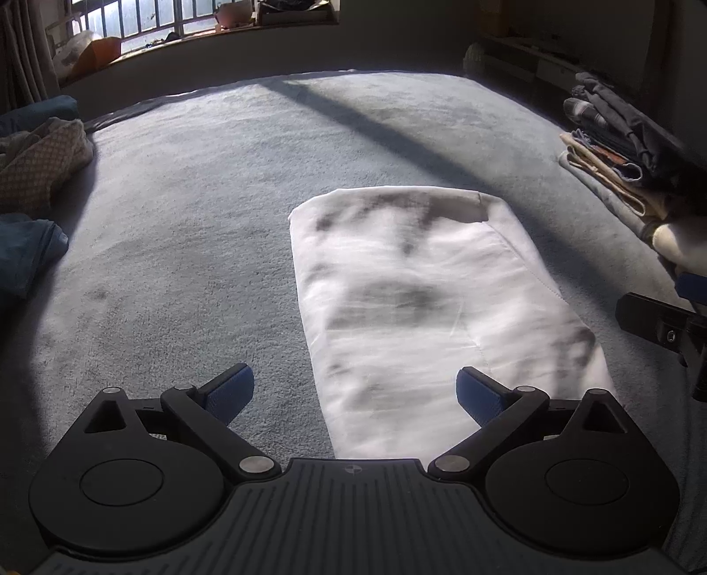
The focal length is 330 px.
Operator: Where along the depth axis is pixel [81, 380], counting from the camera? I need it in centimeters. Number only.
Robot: 18.5
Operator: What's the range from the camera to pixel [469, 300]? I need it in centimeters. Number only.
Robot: 23.6
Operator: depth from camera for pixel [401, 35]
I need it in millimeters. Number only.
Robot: 1199
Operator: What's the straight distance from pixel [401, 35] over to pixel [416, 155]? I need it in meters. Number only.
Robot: 1.275
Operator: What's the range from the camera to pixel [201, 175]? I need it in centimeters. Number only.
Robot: 36.9
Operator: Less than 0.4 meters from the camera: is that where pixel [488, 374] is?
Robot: Yes.
